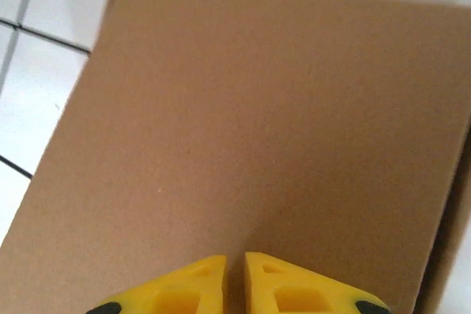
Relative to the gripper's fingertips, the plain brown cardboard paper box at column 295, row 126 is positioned 0.7 inches to the right, 1.5 inches up and 0.9 inches forward.
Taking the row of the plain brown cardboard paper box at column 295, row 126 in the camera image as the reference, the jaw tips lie below it.
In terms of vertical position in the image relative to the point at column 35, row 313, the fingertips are further up.
